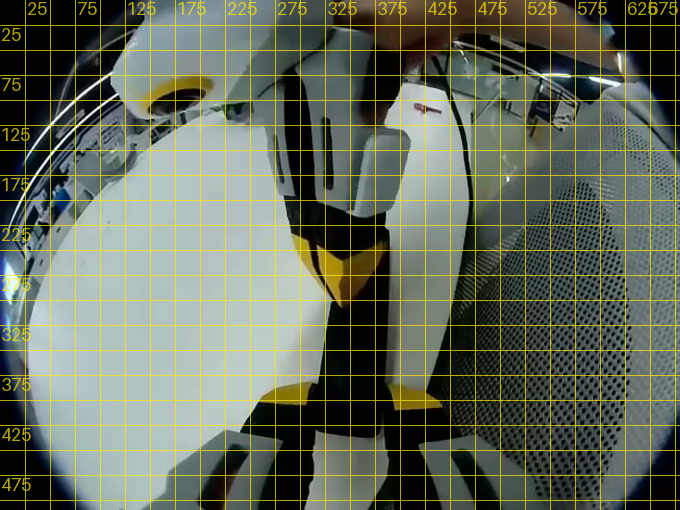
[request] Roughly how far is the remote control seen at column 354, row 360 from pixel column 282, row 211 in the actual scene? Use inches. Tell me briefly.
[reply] About 6.3 in apart.
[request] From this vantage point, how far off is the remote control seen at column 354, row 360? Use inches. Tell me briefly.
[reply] About 4.9 in from the camera.
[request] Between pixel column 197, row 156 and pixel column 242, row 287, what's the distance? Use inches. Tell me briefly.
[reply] My estimate is 15.0 in.
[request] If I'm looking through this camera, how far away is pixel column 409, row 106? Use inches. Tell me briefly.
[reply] Close to 19.7 in.
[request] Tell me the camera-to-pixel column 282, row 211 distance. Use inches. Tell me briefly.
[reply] Depth: 8.4 in.
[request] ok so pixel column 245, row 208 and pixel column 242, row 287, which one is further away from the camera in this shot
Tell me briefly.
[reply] Farther: pixel column 245, row 208
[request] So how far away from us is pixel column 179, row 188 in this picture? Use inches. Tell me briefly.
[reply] Its depth is about 10.4 in.
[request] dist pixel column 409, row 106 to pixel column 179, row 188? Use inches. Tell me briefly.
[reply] Best guess: 23.9 in.
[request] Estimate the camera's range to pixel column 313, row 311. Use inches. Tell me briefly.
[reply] Maybe 6.0 in.
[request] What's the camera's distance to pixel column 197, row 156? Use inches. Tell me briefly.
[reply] I'd say 13.1 in.
